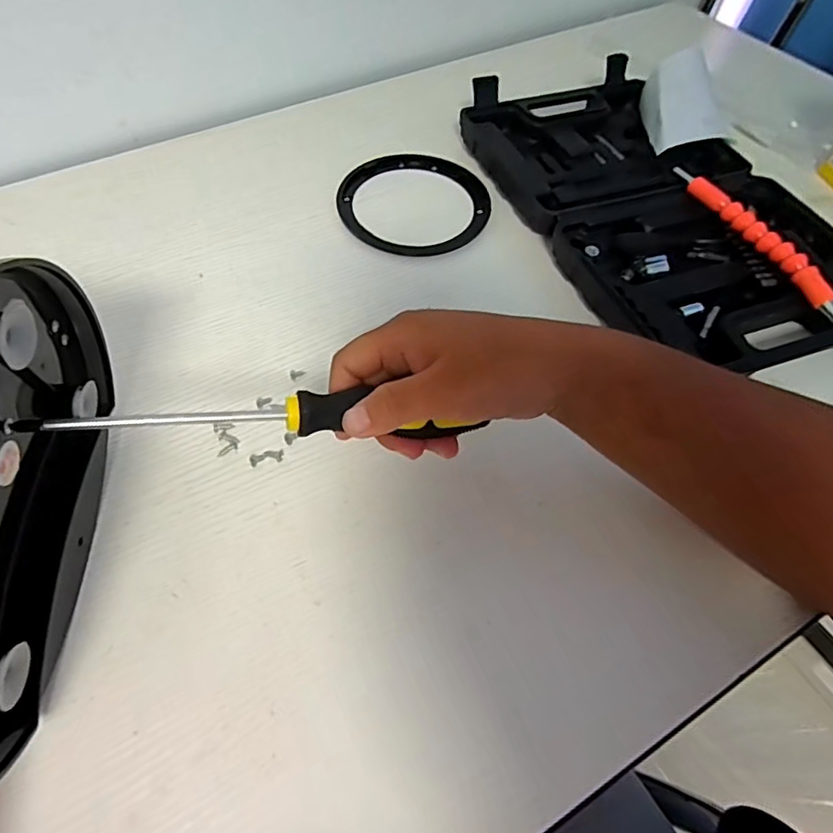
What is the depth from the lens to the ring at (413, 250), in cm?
48.4
